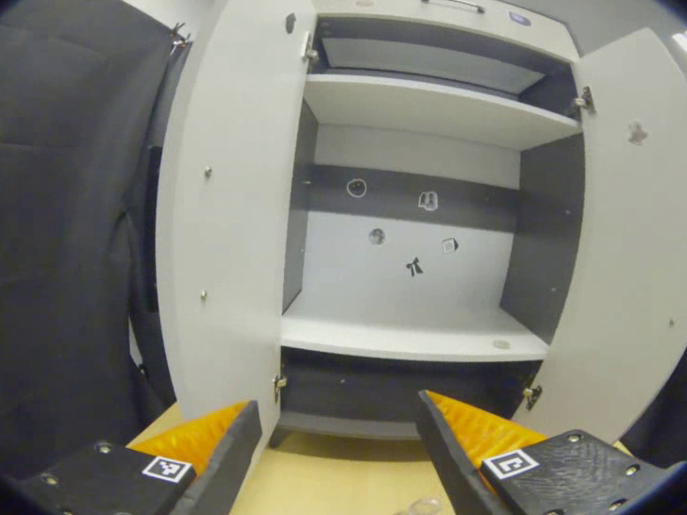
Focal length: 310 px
Q1. Compared to pixel [201, 439], how much farther from the lens is pixel [427, 229]? (in m) Leave out the unit.
A1. 0.614

Q2. Compared to pixel [358, 24], how much farther from the lens is pixel [460, 234]? (in m) Leave out the unit.
A2. 0.312

Q3. Camera-to-cabinet at [415, 217] range? (in m) Leave out the unit.
A3. 0.702

Q4. How far is pixel [498, 214] from me, looking through this camera? (in m) Leave out the unit.
A4. 0.697

Q5. distance camera pixel [421, 216]
(in m) Leave out the unit.
A5. 0.701

Q6. What's the 3D distance pixel [498, 214] to the cabinet at [415, 217]? (in m) Leave out the unit.
A6. 0.228

